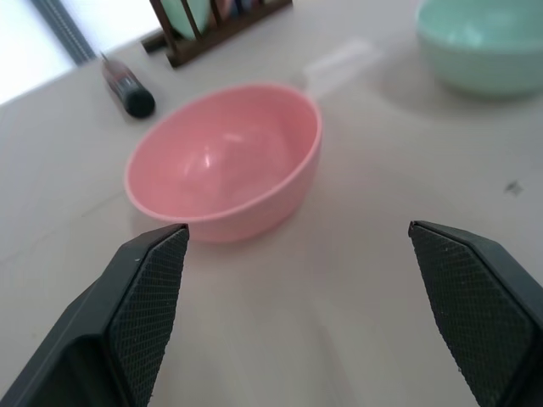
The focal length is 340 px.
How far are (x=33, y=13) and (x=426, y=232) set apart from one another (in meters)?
0.926

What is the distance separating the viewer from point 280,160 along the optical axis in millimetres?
273

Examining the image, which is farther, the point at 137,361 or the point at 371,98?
the point at 371,98

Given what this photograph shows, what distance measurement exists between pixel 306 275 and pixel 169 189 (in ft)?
0.425

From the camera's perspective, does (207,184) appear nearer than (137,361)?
No

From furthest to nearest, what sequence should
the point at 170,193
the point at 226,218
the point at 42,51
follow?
the point at 42,51
the point at 170,193
the point at 226,218

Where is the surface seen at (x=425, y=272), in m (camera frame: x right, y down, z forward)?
(0.044, 0.019, 0.095)

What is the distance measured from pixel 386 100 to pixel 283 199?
16.7cm

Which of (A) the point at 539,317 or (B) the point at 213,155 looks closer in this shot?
(A) the point at 539,317

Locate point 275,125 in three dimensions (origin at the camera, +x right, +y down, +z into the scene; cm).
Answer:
(0.4, -6.7, 28.5)

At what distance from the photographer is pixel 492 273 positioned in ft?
0.220

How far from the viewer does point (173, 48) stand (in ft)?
1.568

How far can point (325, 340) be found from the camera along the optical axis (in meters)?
0.179

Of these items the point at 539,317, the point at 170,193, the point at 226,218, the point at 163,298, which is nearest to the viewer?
the point at 539,317

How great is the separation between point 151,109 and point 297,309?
1.057 feet

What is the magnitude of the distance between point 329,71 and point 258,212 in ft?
0.773

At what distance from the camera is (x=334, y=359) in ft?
0.561

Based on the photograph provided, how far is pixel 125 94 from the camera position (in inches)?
15.52

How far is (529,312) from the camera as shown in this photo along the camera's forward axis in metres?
0.058

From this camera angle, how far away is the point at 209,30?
0.490 metres

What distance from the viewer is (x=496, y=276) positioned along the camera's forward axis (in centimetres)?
6.6

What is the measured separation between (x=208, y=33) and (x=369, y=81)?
27.7 centimetres

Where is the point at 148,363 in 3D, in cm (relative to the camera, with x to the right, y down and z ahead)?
(-2.5, 3.3, 6.9)
